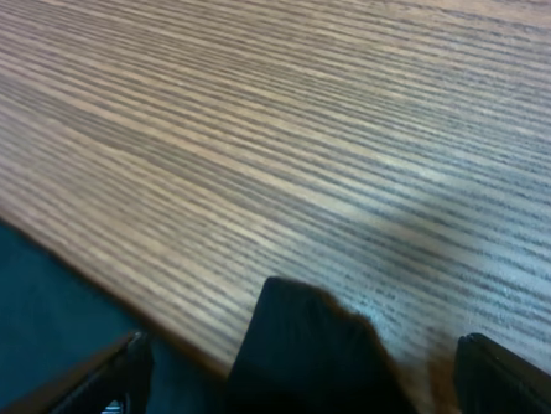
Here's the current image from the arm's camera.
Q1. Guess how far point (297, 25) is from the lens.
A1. 15.9 cm

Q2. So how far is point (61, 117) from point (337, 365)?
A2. 16.2 cm

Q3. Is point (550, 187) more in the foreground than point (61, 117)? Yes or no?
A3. Yes

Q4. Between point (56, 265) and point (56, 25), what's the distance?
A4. 12.1 cm

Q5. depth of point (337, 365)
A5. 12.6 cm

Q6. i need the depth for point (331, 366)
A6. 12.7 cm

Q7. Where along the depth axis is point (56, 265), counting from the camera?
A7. 17.2 cm

